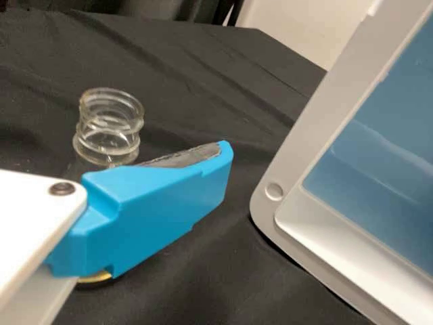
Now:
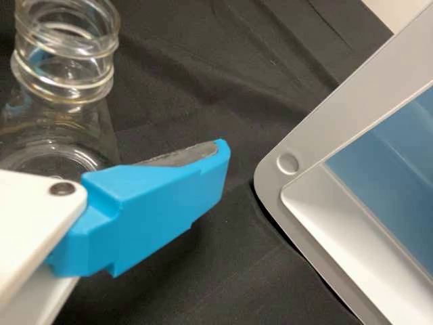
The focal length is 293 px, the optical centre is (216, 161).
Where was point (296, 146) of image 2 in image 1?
[277, 176]
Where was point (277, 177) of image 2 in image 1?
[269, 205]
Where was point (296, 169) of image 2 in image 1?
[281, 194]
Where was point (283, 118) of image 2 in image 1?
[263, 161]
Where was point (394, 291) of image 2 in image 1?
[391, 286]
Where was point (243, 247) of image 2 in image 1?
[254, 271]
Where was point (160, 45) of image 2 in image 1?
[153, 121]
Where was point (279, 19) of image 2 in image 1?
[244, 87]
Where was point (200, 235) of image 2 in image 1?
[215, 267]
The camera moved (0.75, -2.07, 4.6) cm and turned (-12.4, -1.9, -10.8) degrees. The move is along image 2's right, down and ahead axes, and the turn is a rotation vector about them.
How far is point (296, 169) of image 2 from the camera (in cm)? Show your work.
Same point in image 1: (281, 194)
Lens distortion: small
Corrected for the turn = (281, 194) rotated by (12.4, 1.9, 10.8) degrees = (289, 143)
Disparity in y = 143 - 169 = -26 px
Pixels from centre = 143 - 161 = -18 px
Depth = (focal length * move down - pixels from centre * move ahead) / disparity = (293 * (-2.07) - (-18) * 4.6) / (-26) = (-606.51 - (-82.8)) / (-26) = -523.71 / (-26) = 20.1 cm
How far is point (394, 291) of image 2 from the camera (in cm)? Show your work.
Same point in image 1: (391, 286)
Lens distortion: small
Corrected for the turn = (391, 286) rotated by (12.4, 1.9, 10.8) degrees = (371, 247)
Disparity in y = 247 - 291 = -44 px
Pixels from centre = 247 - 161 = 86 px
Depth = (focal length * move down - pixels from centre * move ahead) / disparity = (293 * (-2.07) - 86 * 4.6) / (-44) = (-606.51 - 395.6) / (-44) = -1002.11 / (-44) = 22.8 cm
